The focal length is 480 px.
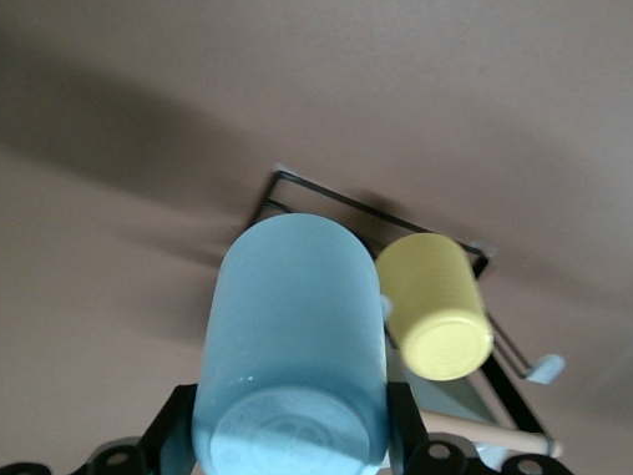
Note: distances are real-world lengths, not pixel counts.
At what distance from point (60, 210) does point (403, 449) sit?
0.342 m

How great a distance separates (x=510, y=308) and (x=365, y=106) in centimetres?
29.1

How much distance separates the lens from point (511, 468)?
105mm

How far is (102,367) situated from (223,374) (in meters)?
0.380

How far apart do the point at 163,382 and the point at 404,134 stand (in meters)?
0.331

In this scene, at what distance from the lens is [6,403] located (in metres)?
0.459

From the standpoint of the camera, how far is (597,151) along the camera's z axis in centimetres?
44.3

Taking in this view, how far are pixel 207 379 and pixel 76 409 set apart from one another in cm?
41.9

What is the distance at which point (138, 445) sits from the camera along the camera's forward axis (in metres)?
0.120

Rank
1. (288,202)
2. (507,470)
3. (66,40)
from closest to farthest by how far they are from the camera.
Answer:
(507,470), (66,40), (288,202)

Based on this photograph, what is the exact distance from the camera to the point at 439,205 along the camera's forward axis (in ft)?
1.442

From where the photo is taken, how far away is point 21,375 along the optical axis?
0.446 m

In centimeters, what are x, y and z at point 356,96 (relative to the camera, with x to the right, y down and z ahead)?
(3.1, -11.0, 37.2)

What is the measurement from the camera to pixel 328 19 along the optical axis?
339 mm

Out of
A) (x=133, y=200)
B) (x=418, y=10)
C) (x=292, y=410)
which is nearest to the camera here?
(x=292, y=410)

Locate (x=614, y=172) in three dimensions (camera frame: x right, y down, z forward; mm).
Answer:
(290, -63, 460)

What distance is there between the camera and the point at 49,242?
38.5 cm

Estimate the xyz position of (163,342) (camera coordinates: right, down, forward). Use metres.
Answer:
(-0.143, 0.098, 0.458)

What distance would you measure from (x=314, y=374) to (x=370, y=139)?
29.3 centimetres

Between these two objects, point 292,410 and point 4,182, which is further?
point 4,182

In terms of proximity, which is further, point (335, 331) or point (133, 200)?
point (133, 200)

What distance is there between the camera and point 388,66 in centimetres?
36.5
